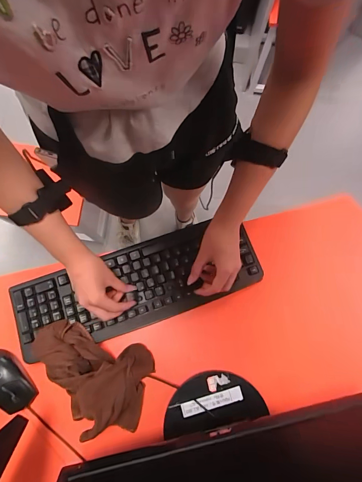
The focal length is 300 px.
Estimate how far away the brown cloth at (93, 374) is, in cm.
46.5
